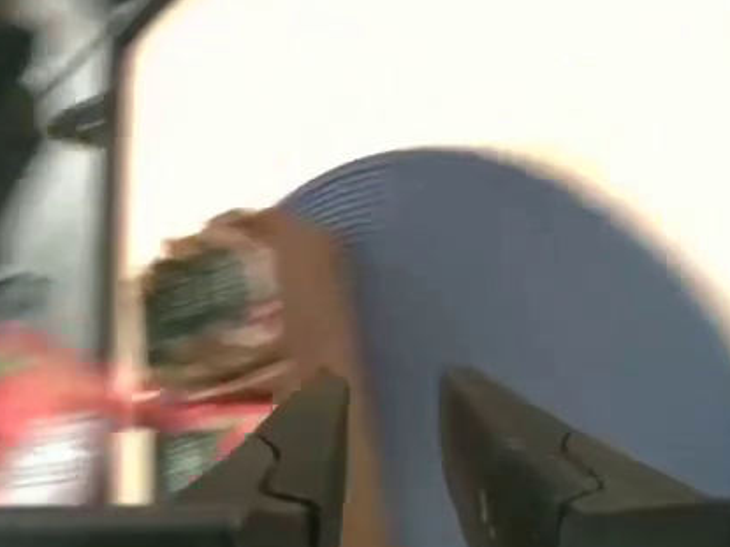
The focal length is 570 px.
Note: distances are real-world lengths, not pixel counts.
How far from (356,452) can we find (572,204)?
0.151 metres

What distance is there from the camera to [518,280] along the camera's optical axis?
253 mm

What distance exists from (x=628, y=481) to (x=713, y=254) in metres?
0.178

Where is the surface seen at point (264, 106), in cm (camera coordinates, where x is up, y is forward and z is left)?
(11.8, 40.0, 7.1)

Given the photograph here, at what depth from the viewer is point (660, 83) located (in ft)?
0.759

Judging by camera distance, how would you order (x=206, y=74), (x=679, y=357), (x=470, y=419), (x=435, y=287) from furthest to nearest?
(x=206, y=74)
(x=435, y=287)
(x=679, y=357)
(x=470, y=419)

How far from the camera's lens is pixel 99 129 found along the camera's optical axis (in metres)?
0.538

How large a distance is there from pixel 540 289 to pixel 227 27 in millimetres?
343

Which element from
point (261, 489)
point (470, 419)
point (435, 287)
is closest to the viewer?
point (261, 489)

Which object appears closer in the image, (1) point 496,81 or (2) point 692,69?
(2) point 692,69

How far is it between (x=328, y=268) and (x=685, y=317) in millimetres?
171

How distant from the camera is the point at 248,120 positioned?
40.9cm

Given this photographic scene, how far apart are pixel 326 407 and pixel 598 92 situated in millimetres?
217

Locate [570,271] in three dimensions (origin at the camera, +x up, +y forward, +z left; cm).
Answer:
(0.1, 23.9, -8.4)

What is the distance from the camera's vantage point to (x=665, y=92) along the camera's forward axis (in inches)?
9.02

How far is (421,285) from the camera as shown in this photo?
0.286 meters

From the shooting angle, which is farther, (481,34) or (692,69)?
(481,34)

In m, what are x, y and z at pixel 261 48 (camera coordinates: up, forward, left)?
(0.166, 0.416, 0.077)

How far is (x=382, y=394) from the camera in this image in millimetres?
289

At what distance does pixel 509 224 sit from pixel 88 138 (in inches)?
18.03

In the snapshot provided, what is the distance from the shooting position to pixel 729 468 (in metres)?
0.193

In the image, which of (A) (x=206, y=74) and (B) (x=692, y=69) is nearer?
(B) (x=692, y=69)

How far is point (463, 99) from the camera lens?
0.291 m
